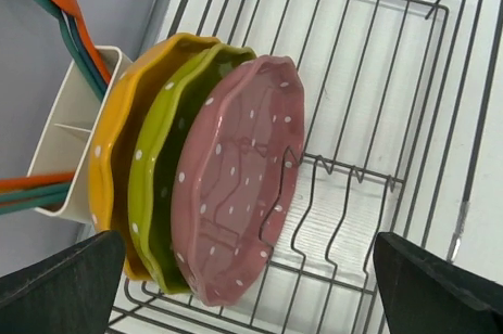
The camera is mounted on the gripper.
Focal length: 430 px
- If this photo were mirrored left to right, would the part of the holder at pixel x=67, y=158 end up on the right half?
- yes
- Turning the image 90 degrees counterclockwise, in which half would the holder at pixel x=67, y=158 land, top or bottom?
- bottom
